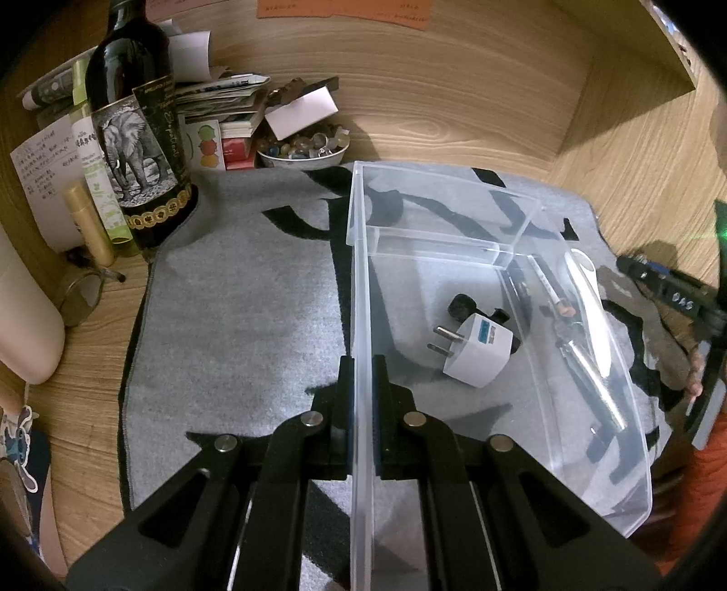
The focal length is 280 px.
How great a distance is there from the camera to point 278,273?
0.676 ft

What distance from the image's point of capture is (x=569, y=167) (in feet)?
1.221

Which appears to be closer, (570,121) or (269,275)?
(269,275)

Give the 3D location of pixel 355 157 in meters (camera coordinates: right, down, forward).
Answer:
(-0.011, -0.194, 0.364)

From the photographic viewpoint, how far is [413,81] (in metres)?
0.288

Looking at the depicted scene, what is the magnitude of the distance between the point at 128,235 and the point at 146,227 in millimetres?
63

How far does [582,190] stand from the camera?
0.357 metres

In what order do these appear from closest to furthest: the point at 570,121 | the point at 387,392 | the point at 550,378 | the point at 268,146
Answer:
1. the point at 387,392
2. the point at 550,378
3. the point at 268,146
4. the point at 570,121

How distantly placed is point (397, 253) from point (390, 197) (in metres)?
0.051

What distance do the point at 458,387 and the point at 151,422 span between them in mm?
201

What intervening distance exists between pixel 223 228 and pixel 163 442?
0.180 metres

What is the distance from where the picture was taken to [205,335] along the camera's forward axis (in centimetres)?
16.8

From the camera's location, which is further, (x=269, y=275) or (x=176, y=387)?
(x=269, y=275)

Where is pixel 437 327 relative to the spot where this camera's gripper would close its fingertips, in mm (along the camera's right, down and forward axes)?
(50, -13, 50)

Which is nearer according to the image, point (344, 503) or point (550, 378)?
point (344, 503)

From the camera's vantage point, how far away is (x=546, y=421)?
157 millimetres

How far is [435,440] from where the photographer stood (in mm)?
67

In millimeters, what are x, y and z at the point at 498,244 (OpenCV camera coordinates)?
(126, -46, 236)

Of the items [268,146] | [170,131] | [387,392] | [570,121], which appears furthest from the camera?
[570,121]

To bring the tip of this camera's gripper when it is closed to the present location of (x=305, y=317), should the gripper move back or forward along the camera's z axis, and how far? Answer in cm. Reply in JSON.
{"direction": "forward", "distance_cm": 5.6}

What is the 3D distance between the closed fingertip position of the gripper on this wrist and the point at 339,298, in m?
0.078

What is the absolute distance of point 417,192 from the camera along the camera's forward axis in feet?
0.656

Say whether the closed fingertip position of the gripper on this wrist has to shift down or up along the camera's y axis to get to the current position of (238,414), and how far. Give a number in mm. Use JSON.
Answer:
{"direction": "down", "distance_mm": 35}

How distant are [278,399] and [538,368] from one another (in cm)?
19.2

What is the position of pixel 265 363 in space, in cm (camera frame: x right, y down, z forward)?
(-6.1, 4.3, 16.3)

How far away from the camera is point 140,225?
165 millimetres

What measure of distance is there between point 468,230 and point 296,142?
194mm
